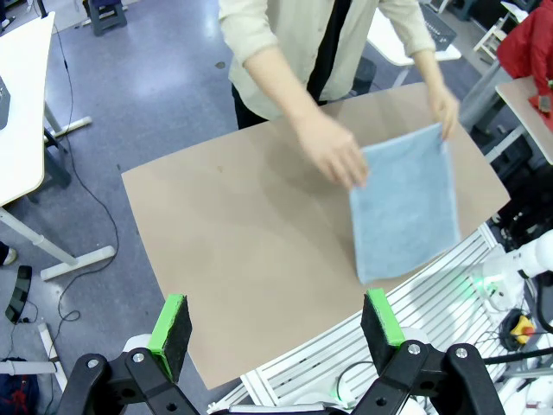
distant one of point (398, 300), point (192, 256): point (398, 300)
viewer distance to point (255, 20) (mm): 556
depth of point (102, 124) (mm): 1887
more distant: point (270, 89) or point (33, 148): point (33, 148)
